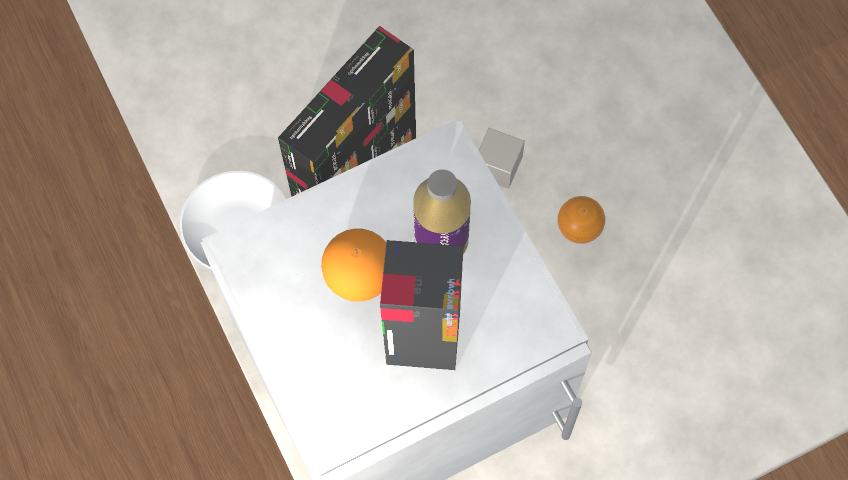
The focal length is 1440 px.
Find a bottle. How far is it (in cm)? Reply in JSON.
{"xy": [442, 210], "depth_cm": 148.6}
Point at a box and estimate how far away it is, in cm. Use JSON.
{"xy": [421, 304], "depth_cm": 137.2}
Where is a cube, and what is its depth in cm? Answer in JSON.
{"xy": [502, 155], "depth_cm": 189.4}
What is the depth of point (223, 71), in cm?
200.0
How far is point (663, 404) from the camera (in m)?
1.82
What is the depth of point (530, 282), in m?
1.59
